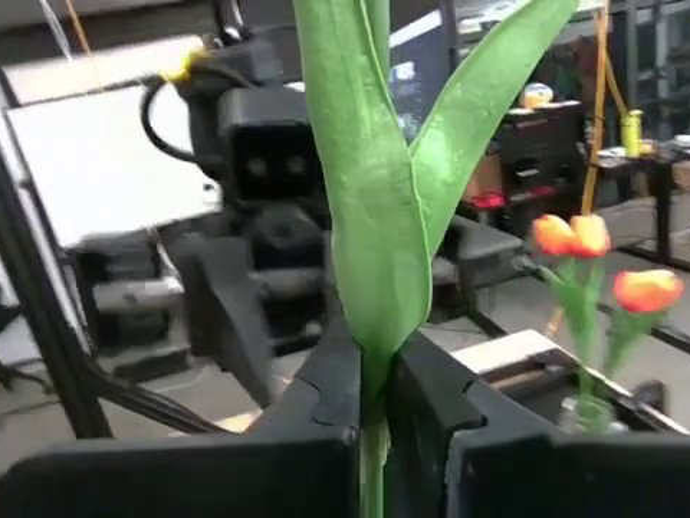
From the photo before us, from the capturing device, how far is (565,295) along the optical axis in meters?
0.520

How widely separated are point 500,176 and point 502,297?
0.991 m

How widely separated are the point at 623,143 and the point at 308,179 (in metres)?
3.235

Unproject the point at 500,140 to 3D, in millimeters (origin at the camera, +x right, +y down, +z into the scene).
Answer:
(757, -577, 2274)

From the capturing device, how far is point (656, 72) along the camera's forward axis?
13.366ft

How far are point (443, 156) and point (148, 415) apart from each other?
65.3 cm

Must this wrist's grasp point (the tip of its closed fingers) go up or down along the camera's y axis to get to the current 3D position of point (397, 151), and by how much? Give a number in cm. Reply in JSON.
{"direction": "up", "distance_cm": 4.0}

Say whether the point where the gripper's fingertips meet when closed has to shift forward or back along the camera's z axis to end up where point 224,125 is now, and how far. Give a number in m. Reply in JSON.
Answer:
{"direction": "forward", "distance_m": 0.114}

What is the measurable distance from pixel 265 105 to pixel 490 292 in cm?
309.9

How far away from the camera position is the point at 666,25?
401.7 centimetres

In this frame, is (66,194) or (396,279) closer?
(396,279)

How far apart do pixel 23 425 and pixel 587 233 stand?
3.242 metres

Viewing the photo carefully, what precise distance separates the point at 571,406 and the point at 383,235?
532mm

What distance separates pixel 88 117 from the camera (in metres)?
2.840

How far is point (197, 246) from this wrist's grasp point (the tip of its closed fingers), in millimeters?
123

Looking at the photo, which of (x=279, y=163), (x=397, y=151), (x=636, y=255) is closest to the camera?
(x=397, y=151)

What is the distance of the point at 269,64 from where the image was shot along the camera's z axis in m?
0.262

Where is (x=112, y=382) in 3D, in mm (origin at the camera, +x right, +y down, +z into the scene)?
(-316, 167, 625)

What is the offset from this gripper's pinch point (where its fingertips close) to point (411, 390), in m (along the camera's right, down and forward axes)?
(0.002, 0.003, -0.033)

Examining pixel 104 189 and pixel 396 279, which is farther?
pixel 104 189

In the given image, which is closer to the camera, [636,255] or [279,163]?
[279,163]

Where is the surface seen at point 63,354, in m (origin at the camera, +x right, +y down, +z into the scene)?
(-0.362, 0.123, 0.590)

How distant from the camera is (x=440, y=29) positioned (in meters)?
0.929

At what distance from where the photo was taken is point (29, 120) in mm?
2784

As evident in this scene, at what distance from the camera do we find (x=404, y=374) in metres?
0.080

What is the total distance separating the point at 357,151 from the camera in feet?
0.307

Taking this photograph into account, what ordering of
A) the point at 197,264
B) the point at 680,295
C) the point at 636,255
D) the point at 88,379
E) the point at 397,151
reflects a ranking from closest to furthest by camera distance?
the point at 397,151
the point at 197,264
the point at 88,379
the point at 680,295
the point at 636,255
